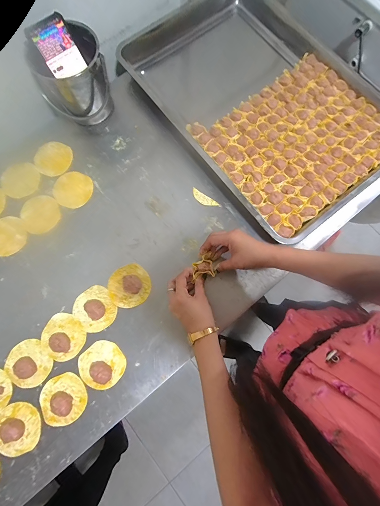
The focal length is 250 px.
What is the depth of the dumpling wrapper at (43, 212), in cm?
52.0
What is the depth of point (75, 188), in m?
0.532
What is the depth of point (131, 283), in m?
0.472
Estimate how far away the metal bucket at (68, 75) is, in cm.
51.8
